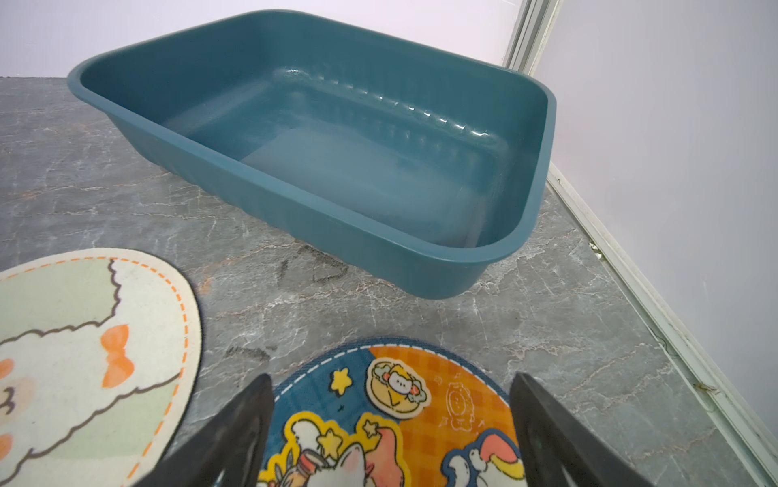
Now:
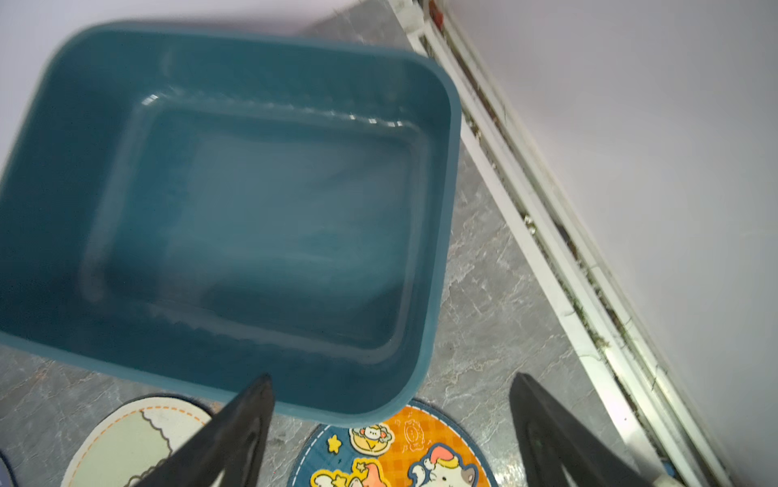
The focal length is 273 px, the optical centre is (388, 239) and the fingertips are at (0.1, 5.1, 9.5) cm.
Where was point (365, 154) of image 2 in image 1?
[443, 150]
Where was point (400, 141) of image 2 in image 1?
[477, 148]
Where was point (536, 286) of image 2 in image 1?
[615, 288]
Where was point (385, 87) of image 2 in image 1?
[485, 101]
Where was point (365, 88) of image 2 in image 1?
[467, 99]
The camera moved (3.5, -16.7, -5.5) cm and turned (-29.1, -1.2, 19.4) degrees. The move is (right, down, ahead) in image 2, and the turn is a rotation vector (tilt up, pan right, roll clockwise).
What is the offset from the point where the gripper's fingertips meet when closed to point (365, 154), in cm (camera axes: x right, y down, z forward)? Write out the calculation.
Same point in image 1: (443, 150)
Lens distortion: small
Corrected for the turn = (443, 150) rotated by (29.1, 1.2, -19.4) degrees = (396, -77)
Disparity in y = -77 - 154 = -231 px
Pixels from centre = -77 - 239 = -316 px
Depth = (focal length · move down - pixels from centre · move ahead) / disparity = (273 · (-16.7) - (-316) · (-5.5)) / (-231) = (-4559.1 - 1738) / (-231) = -6297.1 / (-231) = 27.3 cm
Right of the camera ≈ -2.3 cm
Down from the camera ≈ -7.9 cm
Offset = (right, down, depth) - fingertips = (-2.3, -7.9, 27.3) - (0.1, 5.1, 9.5) = (-2.4, -13.0, 17.8) cm
Would closing now pinch that exact spot? no
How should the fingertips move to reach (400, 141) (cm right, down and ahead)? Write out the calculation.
Same point in image 1: (477, 148)
Lens distortion: small
Corrected for the turn = (477, 148) rotated by (29.1, 1.2, -19.4) degrees = (443, -103)
Disparity in y = -103 - 141 = -244 px
Pixels from centre = -103 - 239 = -342 px
Depth = (focal length · move down - pixels from centre · move ahead) / disparity = (273 · (-16.7) - (-342) · (-5.5)) / (-244) = (-4559.1 - 1881) / (-244) = -6440.1 / (-244) = 26.4 cm
Right of the camera ≈ 1.2 cm
Down from the camera ≈ -8.8 cm
Offset = (right, down, depth) - fingertips = (1.2, -8.8, 26.4) - (0.1, 5.1, 9.5) = (1.1, -13.9, 16.9) cm
Would closing now pinch that exact spot? no
